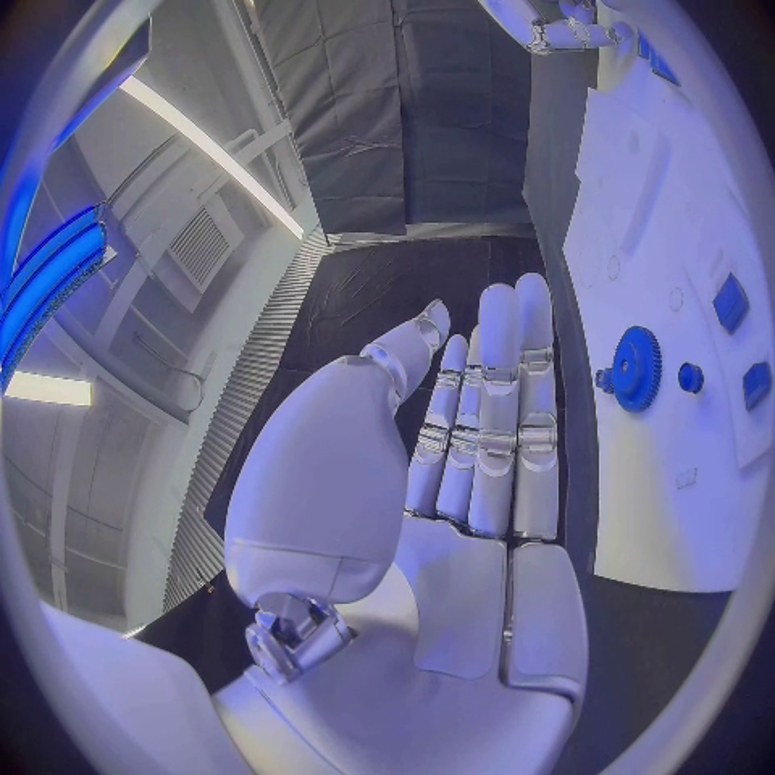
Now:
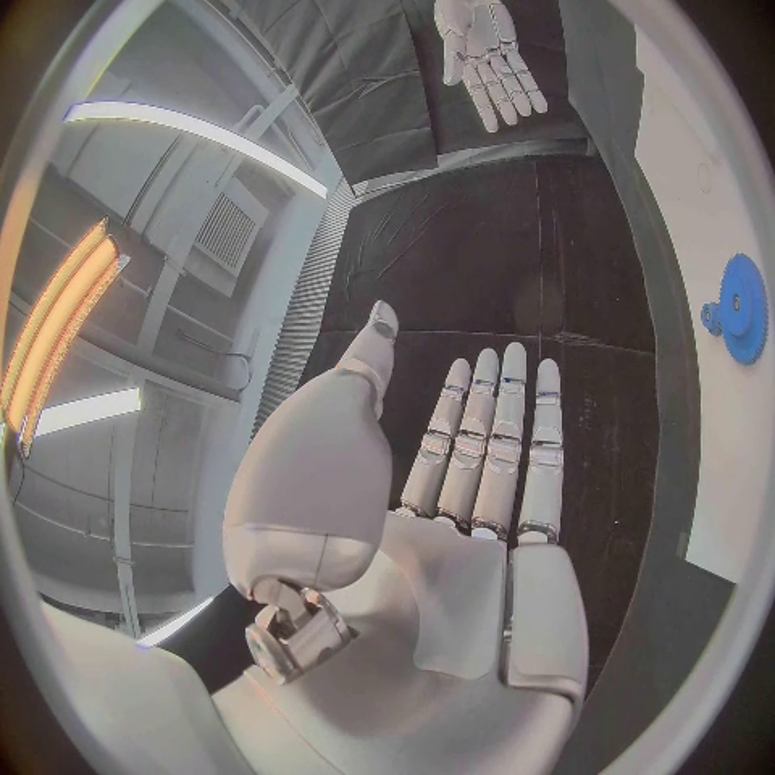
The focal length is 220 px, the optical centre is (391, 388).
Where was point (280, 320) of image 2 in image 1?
[239, 348]
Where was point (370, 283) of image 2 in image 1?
[332, 329]
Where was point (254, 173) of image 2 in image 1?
[236, 195]
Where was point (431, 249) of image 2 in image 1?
[390, 308]
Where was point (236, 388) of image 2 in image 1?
[185, 408]
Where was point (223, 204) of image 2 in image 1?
[202, 217]
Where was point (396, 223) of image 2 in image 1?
[361, 279]
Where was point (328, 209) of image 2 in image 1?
[301, 250]
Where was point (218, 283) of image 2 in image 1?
[183, 295]
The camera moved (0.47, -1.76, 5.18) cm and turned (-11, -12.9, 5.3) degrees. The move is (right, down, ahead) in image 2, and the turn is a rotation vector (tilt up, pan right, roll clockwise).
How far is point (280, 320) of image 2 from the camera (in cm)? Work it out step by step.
Same point in image 1: (239, 348)
Lens distortion: too large to triangulate
Depth ≈ 137.5 cm
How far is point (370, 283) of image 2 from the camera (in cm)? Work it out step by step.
Same point in image 1: (332, 329)
Lens distortion: too large to triangulate
Depth ≈ 101.3 cm
